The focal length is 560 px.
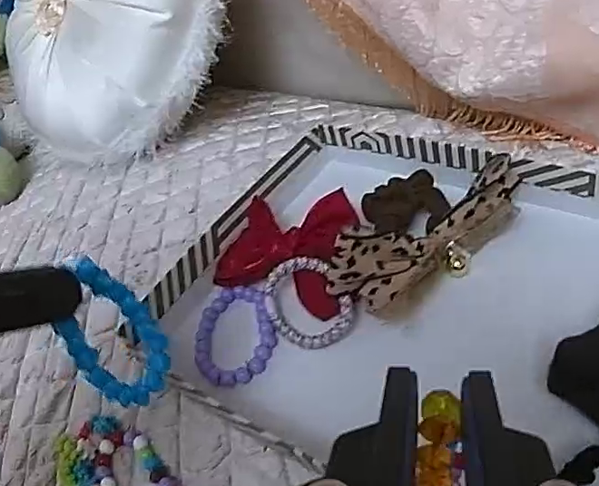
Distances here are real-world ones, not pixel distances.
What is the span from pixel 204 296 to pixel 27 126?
451mm

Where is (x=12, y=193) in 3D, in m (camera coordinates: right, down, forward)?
(-0.368, -0.060, 0.635)

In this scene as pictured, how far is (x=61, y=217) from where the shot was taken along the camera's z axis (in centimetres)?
55.5

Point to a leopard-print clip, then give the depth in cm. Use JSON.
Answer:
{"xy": [419, 249], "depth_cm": 32.8}

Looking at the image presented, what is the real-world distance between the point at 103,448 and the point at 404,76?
386 millimetres

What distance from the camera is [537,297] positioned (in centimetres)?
29.6

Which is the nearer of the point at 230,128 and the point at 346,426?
the point at 346,426

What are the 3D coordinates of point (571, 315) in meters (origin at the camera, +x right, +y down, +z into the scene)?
(0.149, 0.041, 0.280)

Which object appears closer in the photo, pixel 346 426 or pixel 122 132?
pixel 346 426

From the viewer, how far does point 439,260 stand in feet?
1.077

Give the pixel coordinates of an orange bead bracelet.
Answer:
(437, 476)

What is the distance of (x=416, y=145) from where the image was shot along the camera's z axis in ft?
1.270

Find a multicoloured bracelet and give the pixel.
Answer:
[120,467]

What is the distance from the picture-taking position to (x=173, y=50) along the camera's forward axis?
50.7 centimetres

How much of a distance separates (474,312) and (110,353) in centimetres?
25.8

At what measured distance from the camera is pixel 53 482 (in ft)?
1.016

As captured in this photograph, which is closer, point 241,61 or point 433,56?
point 433,56

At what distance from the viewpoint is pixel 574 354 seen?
0.228 metres

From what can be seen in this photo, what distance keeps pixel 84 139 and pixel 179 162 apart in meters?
0.120

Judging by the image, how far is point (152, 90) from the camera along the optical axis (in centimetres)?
52.5
